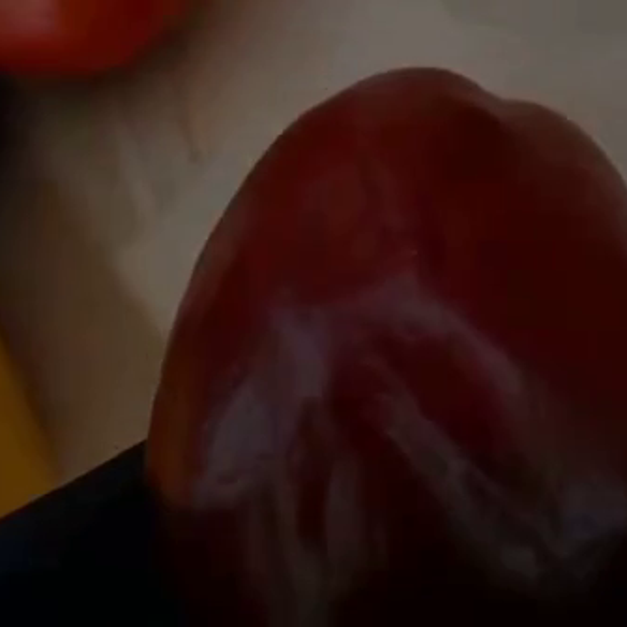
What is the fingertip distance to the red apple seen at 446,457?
5.3 cm
